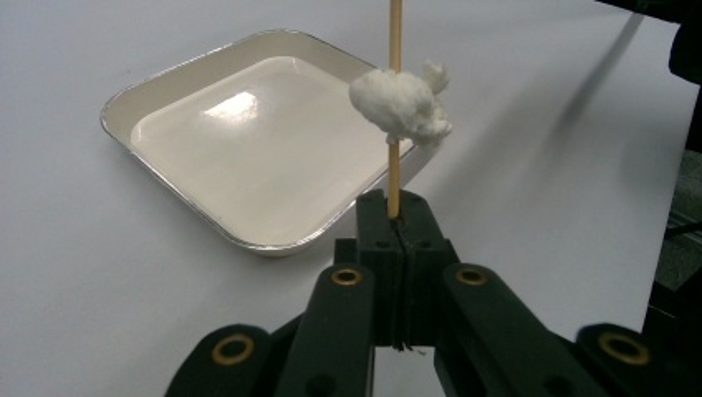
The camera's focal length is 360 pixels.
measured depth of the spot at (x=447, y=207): 19.4 cm.
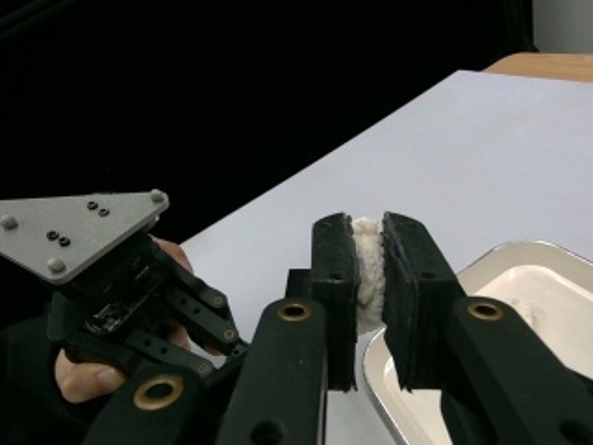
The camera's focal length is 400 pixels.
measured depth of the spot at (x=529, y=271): 25.8 cm.
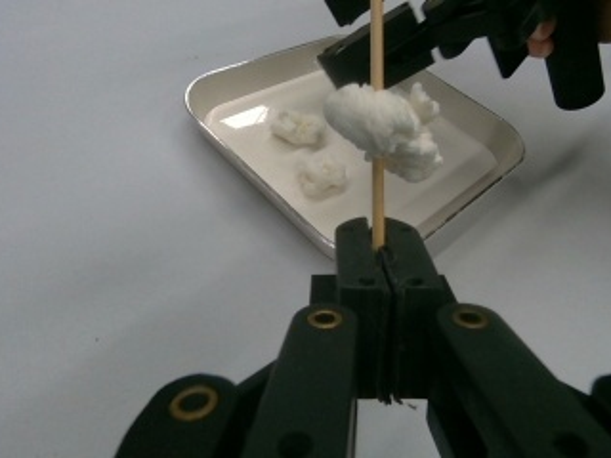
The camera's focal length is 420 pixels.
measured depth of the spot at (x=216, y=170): 21.3 cm.
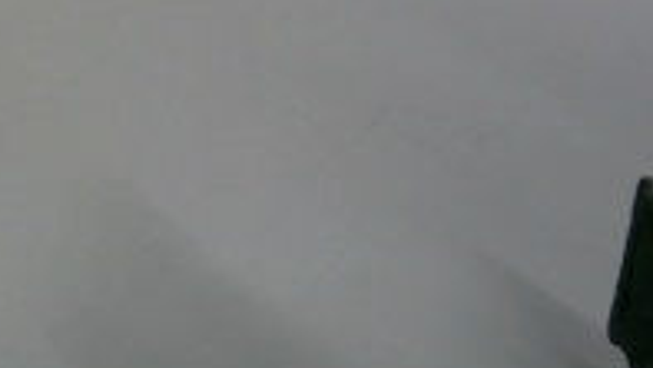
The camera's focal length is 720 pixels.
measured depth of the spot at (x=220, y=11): 15.1 cm.
